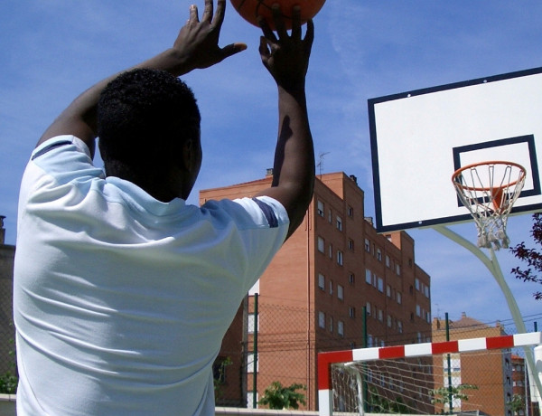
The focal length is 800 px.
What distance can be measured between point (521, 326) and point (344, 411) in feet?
8.54

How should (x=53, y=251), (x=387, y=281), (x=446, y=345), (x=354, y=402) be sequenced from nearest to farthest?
(x=53, y=251) < (x=446, y=345) < (x=354, y=402) < (x=387, y=281)

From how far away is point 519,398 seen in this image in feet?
42.6

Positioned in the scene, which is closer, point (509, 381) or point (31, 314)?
point (31, 314)

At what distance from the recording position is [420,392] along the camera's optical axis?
995 centimetres

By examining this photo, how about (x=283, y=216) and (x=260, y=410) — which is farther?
(x=260, y=410)

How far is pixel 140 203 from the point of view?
139cm

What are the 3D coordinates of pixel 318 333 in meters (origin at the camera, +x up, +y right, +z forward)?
(-6.91, 2.62, 44.28)

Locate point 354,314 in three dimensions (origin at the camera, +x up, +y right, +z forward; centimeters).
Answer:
(-689, 542, 5203)

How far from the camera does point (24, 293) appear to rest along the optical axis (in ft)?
4.49

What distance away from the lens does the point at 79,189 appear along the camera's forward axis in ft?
4.51

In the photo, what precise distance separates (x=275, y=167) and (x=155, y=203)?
391mm

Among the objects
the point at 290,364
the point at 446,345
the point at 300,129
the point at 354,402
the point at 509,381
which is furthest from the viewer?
the point at 290,364

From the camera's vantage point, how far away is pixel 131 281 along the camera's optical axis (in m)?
1.35

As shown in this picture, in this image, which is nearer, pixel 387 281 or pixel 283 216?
pixel 283 216

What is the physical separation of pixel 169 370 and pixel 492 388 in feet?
97.0

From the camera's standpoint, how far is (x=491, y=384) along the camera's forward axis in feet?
85.1

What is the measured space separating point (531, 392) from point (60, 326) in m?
8.04

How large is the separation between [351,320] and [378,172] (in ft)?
137

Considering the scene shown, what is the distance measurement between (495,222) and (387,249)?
52.9m

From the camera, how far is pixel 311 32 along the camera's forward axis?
1986 mm

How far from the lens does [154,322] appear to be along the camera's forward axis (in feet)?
4.43

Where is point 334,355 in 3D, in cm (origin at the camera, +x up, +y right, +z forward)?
(-153, 66, 830)
